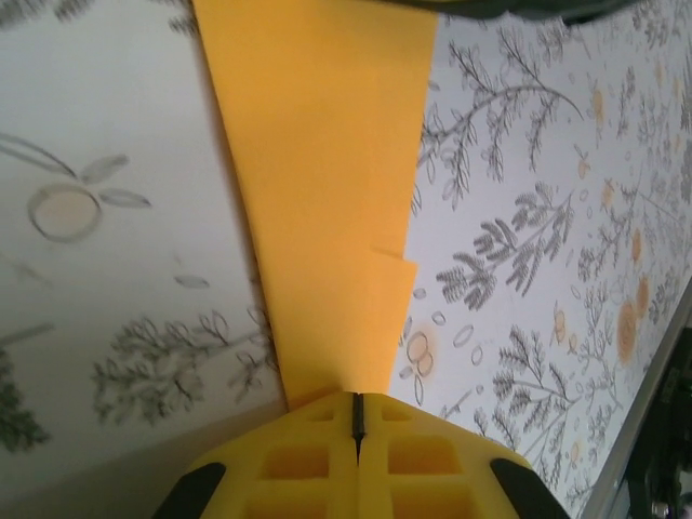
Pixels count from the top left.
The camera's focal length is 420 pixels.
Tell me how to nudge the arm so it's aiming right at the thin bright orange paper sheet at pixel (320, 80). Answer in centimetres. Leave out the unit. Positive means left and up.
1, 7
